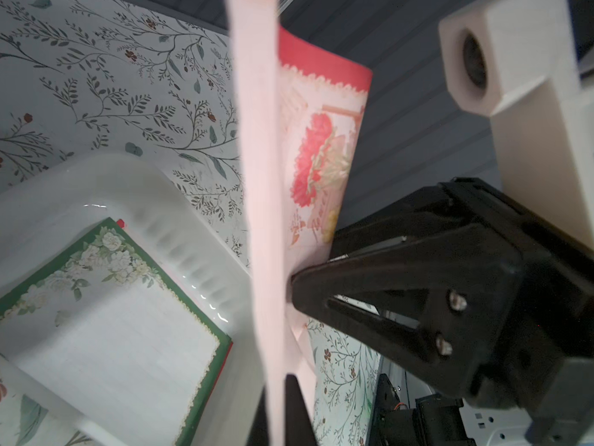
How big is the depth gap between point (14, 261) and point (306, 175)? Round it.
From the camera, point (14, 261) is more distant than point (306, 175) by 8 centimetres.
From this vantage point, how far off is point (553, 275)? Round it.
The distance between the lens and point (553, 275) is 10 centimetres.
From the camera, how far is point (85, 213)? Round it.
The distance between the lens and point (85, 213) is 24 centimetres.
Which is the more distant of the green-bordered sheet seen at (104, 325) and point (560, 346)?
Checking the green-bordered sheet seen at (104, 325) against point (560, 346), the farther from the camera turns out to be the green-bordered sheet seen at (104, 325).
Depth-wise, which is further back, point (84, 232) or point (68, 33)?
Between point (84, 232) and point (68, 33), the object deeper in the scene is point (68, 33).
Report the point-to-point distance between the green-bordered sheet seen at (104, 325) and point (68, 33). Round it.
From the green-bordered sheet seen at (104, 325) to point (68, 33) it is 29 centimetres.
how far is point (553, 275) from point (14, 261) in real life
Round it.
From point (14, 261) to point (553, 275) it is 30 centimetres.
